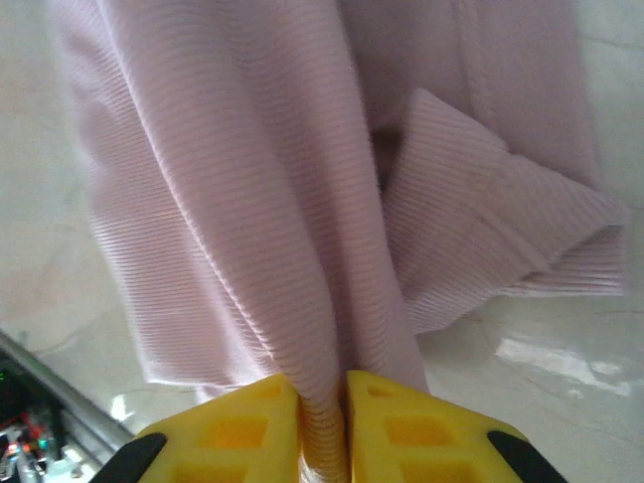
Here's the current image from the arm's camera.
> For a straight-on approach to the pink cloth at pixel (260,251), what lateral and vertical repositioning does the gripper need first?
Approximately 13mm left and 37mm up.
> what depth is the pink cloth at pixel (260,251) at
Close to 78mm.
